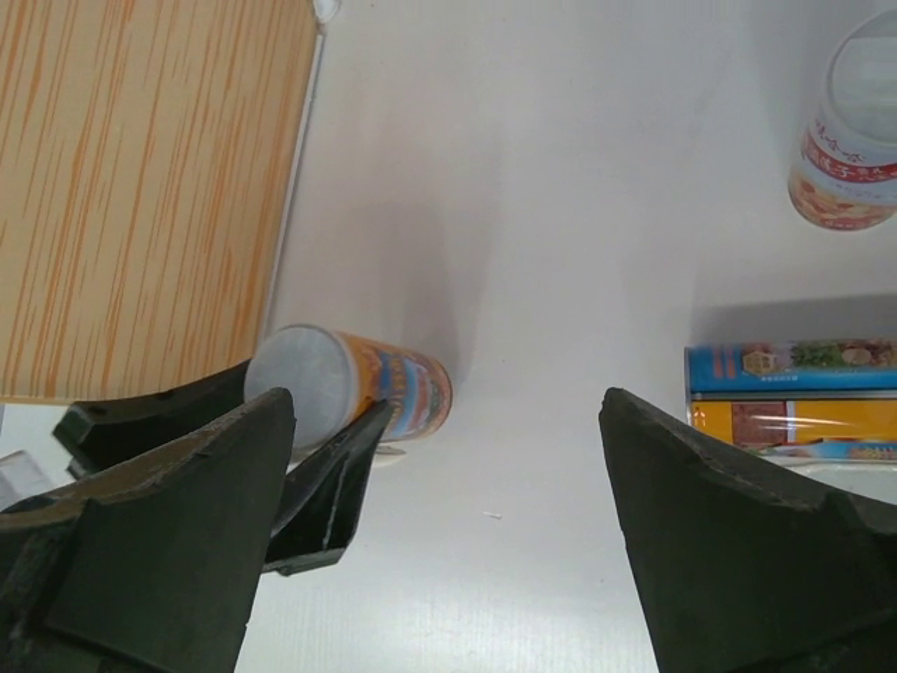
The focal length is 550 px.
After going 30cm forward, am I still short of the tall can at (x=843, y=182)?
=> No
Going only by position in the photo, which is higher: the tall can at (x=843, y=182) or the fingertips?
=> The tall can at (x=843, y=182)
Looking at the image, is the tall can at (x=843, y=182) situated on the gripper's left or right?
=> Right
